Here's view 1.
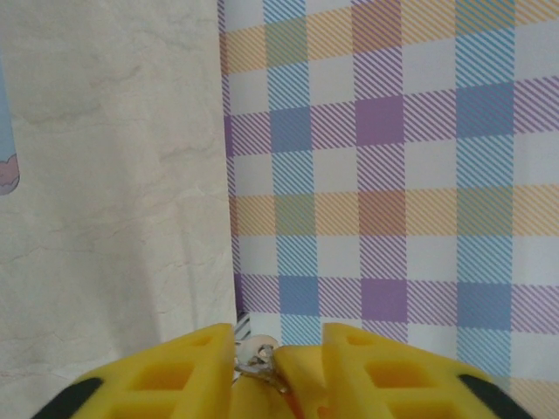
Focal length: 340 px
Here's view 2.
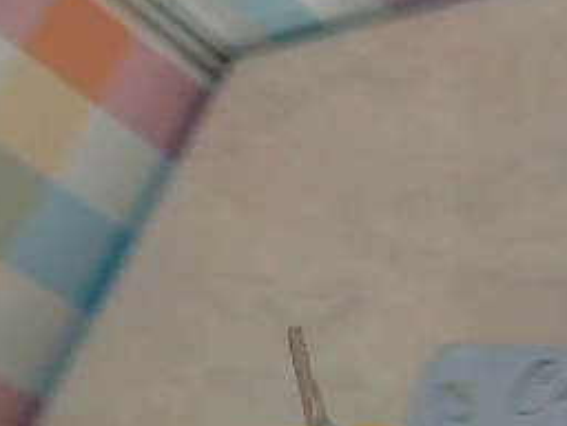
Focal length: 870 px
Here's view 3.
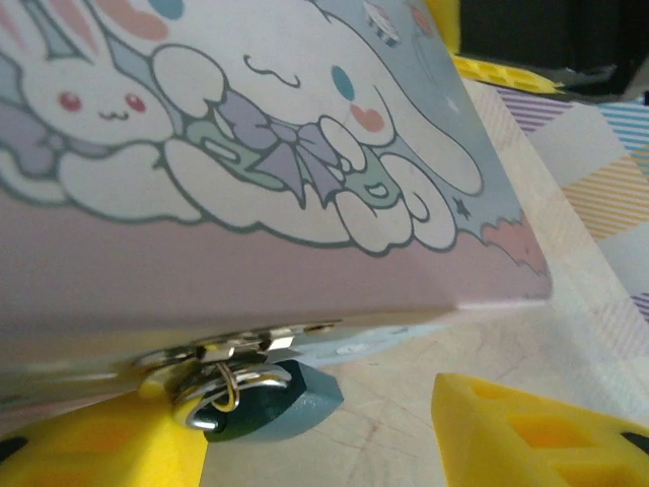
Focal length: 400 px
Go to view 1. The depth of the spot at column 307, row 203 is 28 inches.
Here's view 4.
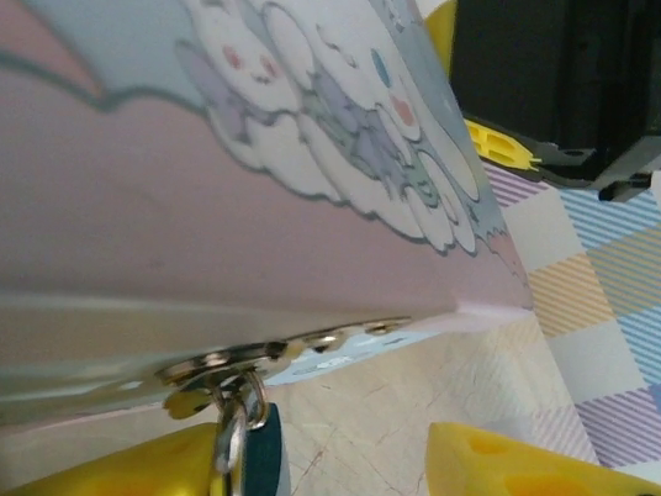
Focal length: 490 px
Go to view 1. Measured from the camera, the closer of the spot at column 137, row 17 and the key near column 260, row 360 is the key near column 260, row 360.
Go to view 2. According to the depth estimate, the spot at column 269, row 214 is 26 inches from the camera.
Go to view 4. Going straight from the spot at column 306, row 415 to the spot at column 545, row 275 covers 21 inches.
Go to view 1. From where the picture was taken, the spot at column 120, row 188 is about 17 inches away.
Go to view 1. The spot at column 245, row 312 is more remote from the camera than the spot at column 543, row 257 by 8 inches.
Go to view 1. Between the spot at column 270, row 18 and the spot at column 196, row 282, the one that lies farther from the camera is the spot at column 270, row 18.
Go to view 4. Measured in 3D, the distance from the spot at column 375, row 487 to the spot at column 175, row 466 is 4 inches.
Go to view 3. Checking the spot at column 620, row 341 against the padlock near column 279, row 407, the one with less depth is the padlock near column 279, row 407.
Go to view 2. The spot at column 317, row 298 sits 22 inches from the camera.
